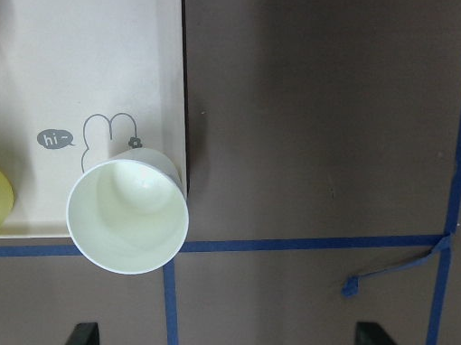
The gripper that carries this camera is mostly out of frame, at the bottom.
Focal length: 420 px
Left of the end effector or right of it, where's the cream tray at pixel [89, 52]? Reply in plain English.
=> To center on the cream tray at pixel [89, 52], the arm must translate left.
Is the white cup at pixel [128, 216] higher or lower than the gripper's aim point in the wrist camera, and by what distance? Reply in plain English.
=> In the tool frame, the up-or-down offset from the tool line to the white cup at pixel [128, 216] is 0.8 centimetres up.
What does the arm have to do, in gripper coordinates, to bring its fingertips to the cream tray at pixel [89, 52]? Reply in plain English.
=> The TCP reaches the cream tray at pixel [89, 52] after a tool-frame translation of 9.5 centimetres to the left, 13.5 centimetres up and 16.8 centimetres forward.
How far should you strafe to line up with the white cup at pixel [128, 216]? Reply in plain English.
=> The horizontal offset in the image from the tool tip to the white cup at pixel [128, 216] is 7.0 centimetres to the left.
